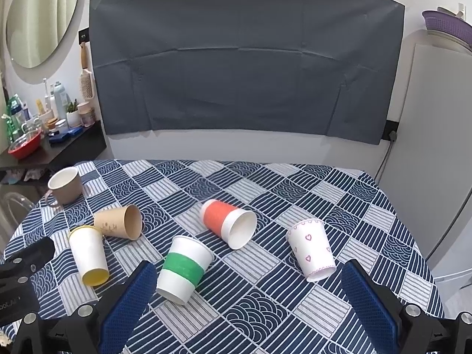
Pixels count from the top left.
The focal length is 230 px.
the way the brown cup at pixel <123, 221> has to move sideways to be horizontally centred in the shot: right.
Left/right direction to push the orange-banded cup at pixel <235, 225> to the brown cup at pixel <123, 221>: left.
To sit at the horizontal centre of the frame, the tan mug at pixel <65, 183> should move right.
